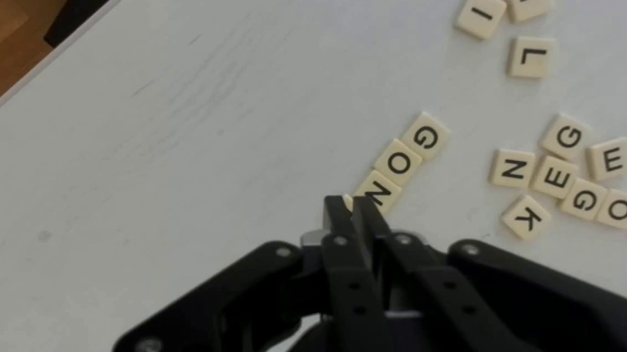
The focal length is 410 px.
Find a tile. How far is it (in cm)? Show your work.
Location: (483, 9)
Endpoints: (463, 5), (498, 23)
Apparent size = sqrt((498 - 463)^2 + (23 - 5)^2) = 39 px
Actual size ≈ 1.9 cm
Distance = focal length * actual size / apparent size = 410 * 1.9 / 39 = 20.0 cm
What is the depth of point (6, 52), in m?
0.819
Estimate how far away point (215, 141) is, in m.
0.211
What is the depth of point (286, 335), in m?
0.121
